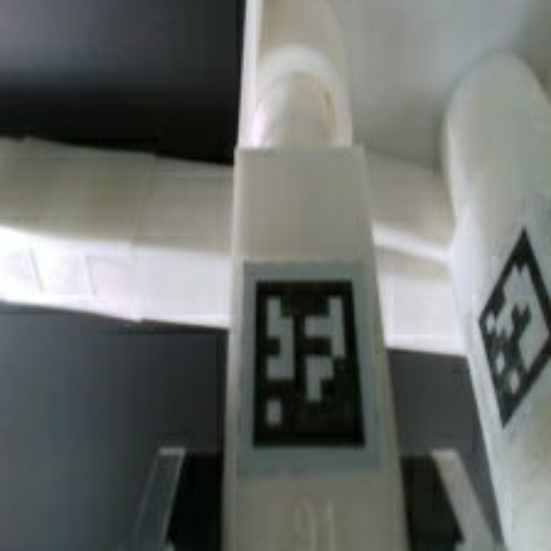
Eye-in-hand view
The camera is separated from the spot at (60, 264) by 134 millimetres.
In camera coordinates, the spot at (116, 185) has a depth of 141 millimetres.
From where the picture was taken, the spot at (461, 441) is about 218 millimetres away.
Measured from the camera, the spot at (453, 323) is 140 millimetres away.
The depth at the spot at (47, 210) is 134 millimetres.
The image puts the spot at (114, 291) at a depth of 137 millimetres.
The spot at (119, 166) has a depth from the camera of 146 millimetres.
